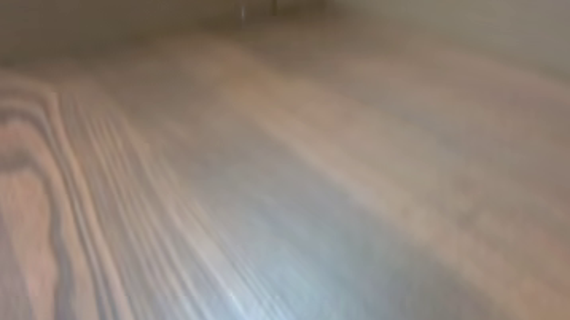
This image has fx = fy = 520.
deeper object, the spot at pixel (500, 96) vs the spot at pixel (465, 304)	the spot at pixel (500, 96)
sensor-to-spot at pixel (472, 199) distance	0.46 m
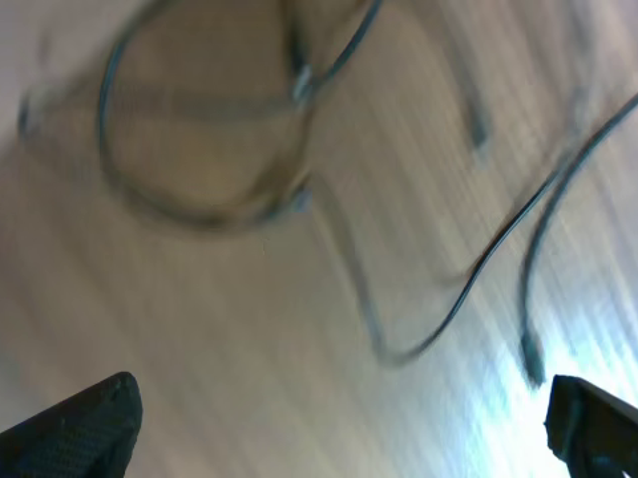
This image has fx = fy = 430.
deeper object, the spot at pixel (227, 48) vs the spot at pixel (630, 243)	the spot at pixel (227, 48)
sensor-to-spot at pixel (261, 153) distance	0.28 m
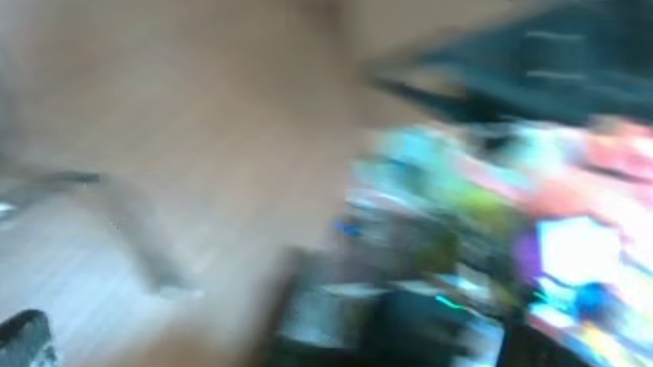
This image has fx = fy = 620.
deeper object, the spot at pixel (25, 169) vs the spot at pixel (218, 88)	the spot at pixel (218, 88)
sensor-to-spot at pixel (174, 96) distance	0.43 m
